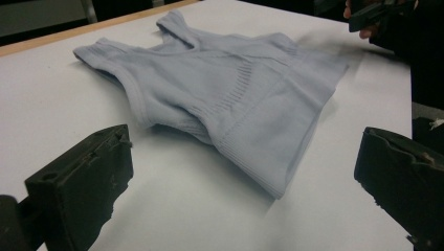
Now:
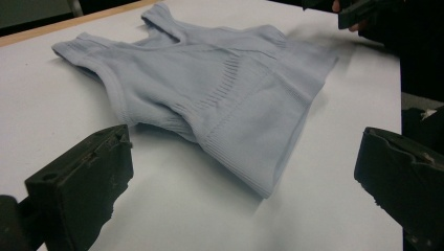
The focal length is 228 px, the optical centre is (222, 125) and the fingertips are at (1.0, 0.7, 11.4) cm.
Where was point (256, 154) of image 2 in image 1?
[268, 156]
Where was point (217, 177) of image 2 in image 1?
[230, 178]
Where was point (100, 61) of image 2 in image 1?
[118, 65]
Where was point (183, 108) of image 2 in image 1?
[199, 110]
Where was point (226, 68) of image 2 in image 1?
[239, 74]
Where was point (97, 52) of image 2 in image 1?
[116, 57]
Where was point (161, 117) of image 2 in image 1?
[178, 119]
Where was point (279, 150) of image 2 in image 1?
[290, 153]
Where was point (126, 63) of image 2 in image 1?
[143, 67]
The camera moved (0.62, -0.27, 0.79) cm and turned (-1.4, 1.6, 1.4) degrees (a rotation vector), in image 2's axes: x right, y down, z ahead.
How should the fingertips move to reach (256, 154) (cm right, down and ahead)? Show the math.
In image 1: (268, 156)
Lens distortion: small
Corrected for the turn = (268, 156) rotated by (1.4, -1.6, -1.4) degrees = (262, 149)
Disparity in x = 262 - 256 = 6 px, too small to triangulate
Depth: about 17.5 cm
Right of the camera = (x - centre x) * depth / focal length = (256 - 222) * 17.5 / 228 = 2.6 cm
Down from the camera = (y - centre y) * depth / focal length = (154 - 125) * 17.5 / 228 = 2.2 cm
From the fingertips = (right, down, depth) - fingertips = (2.6, 2.2, 17.5) - (1.0, 0.7, 11.4) = (1.6, 1.5, 6.1) cm
Would the fingertips close on that exact spot? no
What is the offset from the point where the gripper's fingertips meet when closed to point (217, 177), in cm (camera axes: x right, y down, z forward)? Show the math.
In image 1: (230, 178)
Lens distortion: small
Corrected for the turn = (230, 178) rotated by (1.4, -1.6, -1.4) degrees = (225, 172)
Disparity in x = 225 - 217 = 8 px, too small to triangulate
Depth: about 18.1 cm
Right of the camera = (x - centre x) * depth / focal length = (217 - 222) * 18.1 / 228 = -0.4 cm
Down from the camera = (y - centre y) * depth / focal length = (177 - 125) * 18.1 / 228 = 4.1 cm
From the fingertips = (right, down, depth) - fingertips = (-0.4, 4.1, 18.1) - (1.0, 0.7, 11.4) = (-1.4, 3.4, 6.7) cm
Would the fingertips close on that exact spot? no
